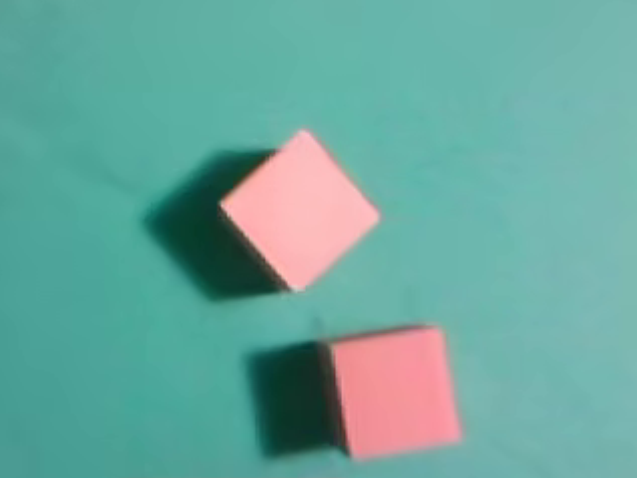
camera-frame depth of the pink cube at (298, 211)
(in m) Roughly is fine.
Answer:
0.26 m
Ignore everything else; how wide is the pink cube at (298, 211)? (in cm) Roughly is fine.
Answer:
3 cm
